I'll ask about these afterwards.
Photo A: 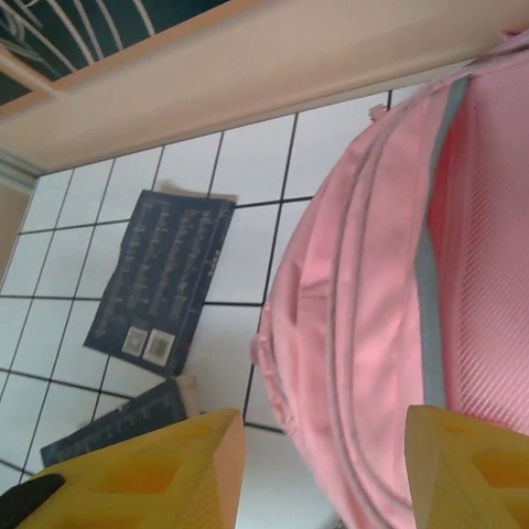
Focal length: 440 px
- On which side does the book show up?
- Left.
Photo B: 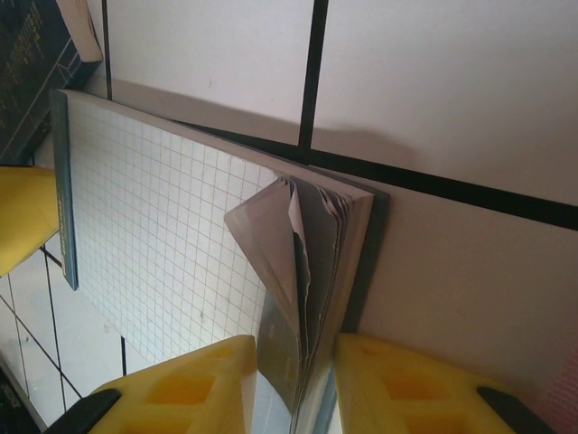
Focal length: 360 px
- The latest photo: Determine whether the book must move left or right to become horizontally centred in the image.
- Right.
